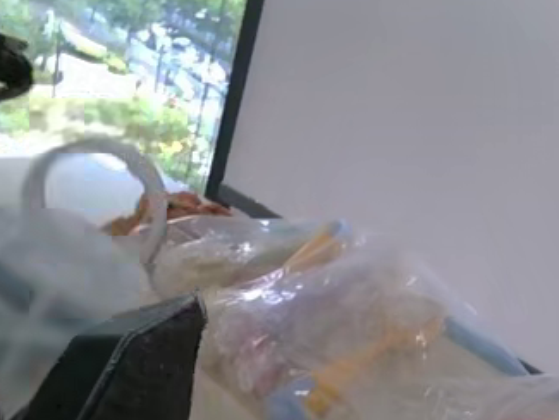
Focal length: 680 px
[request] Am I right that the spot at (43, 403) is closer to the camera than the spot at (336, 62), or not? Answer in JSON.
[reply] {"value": true}
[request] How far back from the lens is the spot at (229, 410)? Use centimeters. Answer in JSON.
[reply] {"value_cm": 50.9}
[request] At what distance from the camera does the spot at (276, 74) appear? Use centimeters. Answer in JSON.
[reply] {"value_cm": 91.7}
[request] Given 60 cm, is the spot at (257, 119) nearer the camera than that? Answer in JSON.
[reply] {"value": false}
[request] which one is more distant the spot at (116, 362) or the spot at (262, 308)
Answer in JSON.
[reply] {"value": "spot at (262, 308)"}
